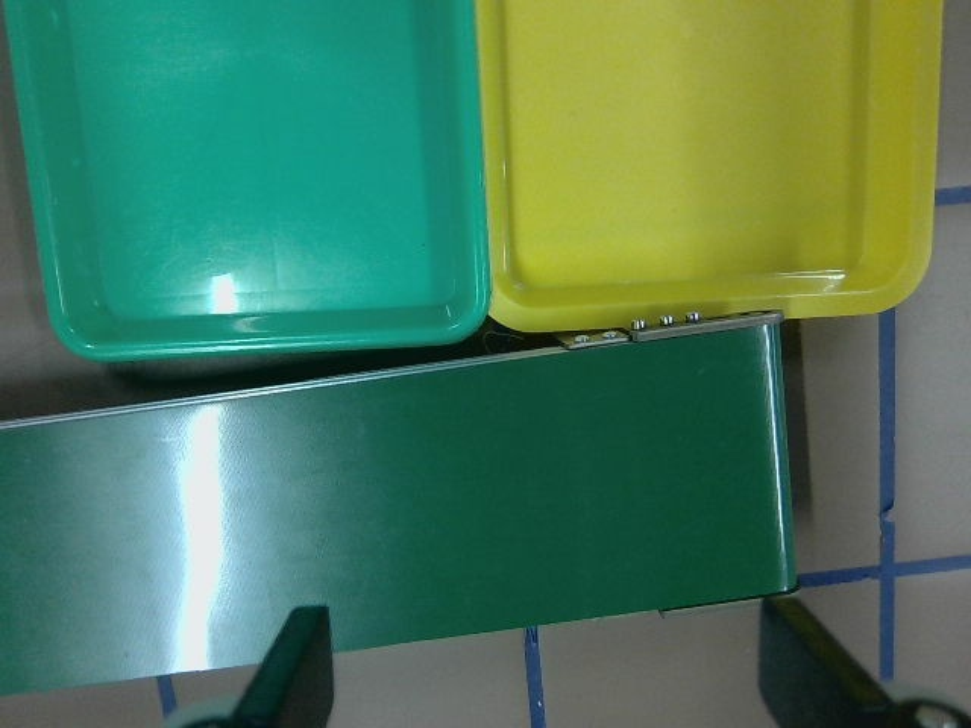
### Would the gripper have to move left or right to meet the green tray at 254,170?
The answer is left.

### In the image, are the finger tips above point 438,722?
Yes.

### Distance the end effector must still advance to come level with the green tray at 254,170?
Approx. 266 mm.

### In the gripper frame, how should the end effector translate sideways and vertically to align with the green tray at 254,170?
Shift 149 mm left and 142 mm up.

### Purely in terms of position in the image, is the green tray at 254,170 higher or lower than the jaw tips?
In the image, the green tray at 254,170 appears higher than the jaw tips.

